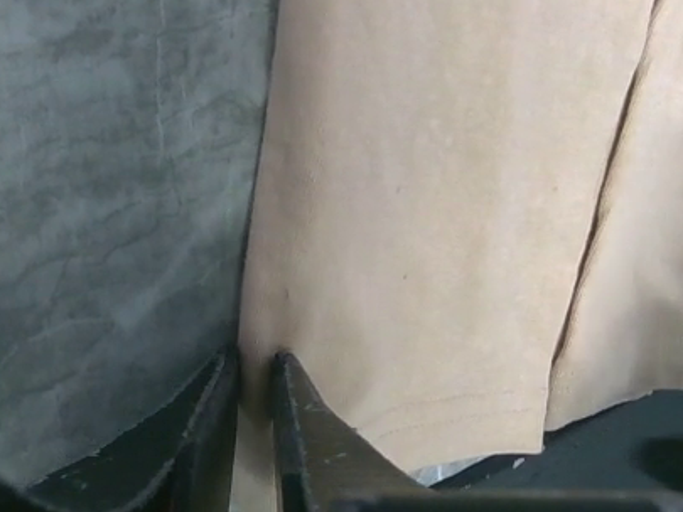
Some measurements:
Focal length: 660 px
Of the pair point (648, 110) and point (64, 435), the one farther out is point (648, 110).
Depth-wise, of point (486, 479) and point (289, 29), the nearer is point (289, 29).
Of point (322, 260) and point (54, 277), nearest the camera position is point (54, 277).
The depth of point (545, 37) is 16.9 cm.
